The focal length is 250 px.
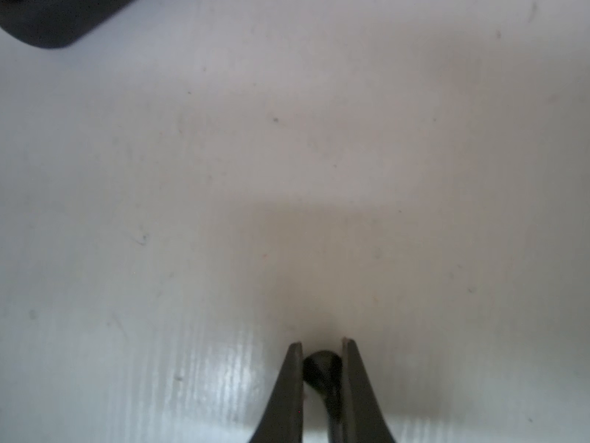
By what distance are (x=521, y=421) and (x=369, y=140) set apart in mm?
119

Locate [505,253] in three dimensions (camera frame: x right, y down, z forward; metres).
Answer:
(0.083, 0.012, 0.090)

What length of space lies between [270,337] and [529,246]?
107 millimetres

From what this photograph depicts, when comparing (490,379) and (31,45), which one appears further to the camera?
(31,45)

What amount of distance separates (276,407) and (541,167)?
0.406 feet

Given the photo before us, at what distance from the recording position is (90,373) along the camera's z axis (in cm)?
10.7

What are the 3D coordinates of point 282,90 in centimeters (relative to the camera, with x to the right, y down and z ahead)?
(-0.4, -5.0, 10.0)

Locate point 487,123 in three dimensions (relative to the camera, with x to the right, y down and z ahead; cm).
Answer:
(7.7, -3.7, 9.1)

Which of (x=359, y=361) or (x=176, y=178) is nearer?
(x=359, y=361)

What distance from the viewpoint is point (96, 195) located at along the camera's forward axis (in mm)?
108

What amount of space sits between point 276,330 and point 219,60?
104 mm

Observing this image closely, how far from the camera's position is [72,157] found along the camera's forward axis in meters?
0.109

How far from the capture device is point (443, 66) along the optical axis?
0.093 m

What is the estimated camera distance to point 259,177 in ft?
0.331

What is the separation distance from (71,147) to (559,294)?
201 mm

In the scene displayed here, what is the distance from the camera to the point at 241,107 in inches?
4.01

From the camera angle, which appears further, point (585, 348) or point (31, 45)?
point (31, 45)

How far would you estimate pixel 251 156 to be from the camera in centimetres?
10.1

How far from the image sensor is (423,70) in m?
0.094

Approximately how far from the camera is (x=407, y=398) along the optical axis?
9.5 centimetres

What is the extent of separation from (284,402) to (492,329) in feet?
0.274
